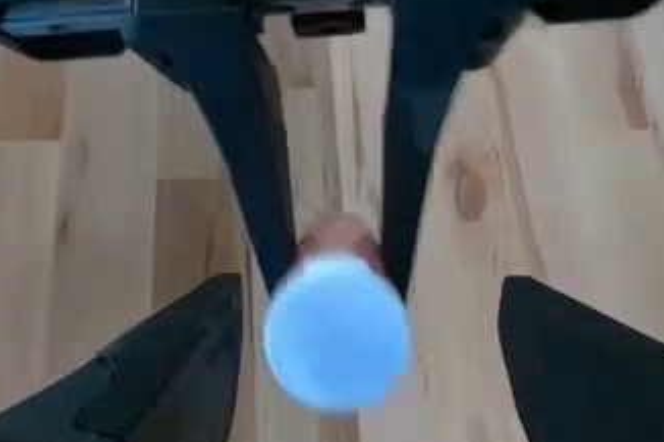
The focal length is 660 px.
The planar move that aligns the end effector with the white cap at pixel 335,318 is 0.8cm to the left and 0.5cm down.
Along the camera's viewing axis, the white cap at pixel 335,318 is 11.5cm out.
